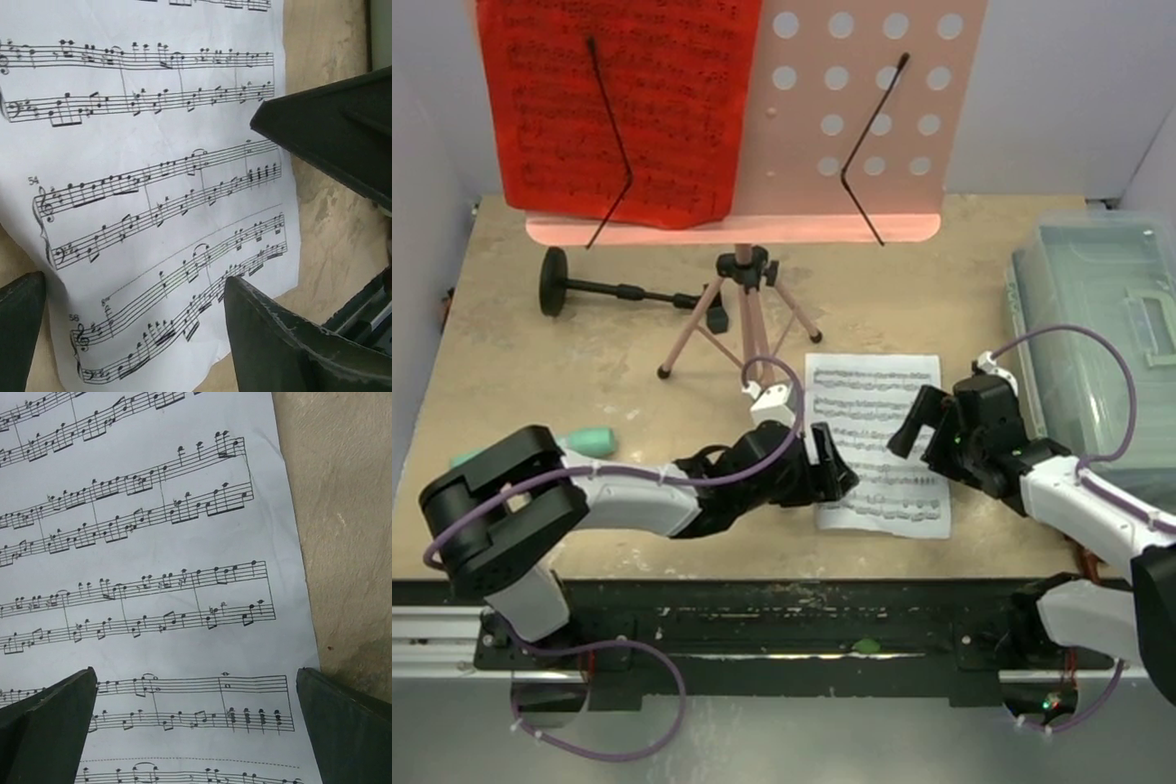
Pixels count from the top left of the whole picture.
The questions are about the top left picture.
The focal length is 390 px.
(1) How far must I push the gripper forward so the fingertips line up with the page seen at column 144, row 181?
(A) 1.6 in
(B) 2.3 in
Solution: (B) 2.3 in
